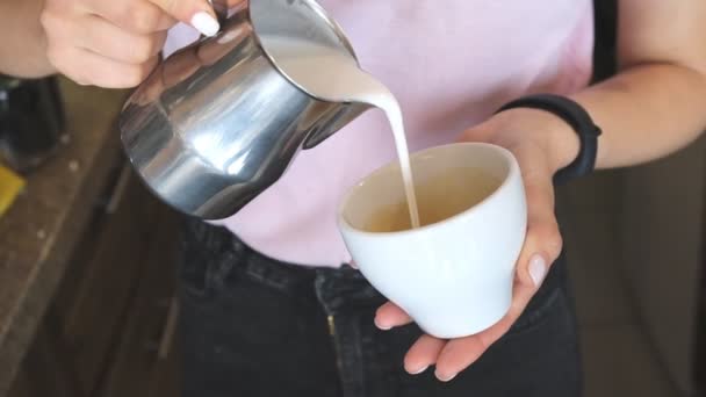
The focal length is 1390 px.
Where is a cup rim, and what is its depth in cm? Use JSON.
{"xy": [446, 221], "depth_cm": 64.9}
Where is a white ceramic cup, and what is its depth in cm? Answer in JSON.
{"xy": [445, 250], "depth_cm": 65.7}
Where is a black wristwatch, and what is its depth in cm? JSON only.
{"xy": [576, 124], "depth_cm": 78.1}
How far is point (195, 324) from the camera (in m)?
0.95
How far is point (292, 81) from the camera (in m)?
0.64
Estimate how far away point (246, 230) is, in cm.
88.0
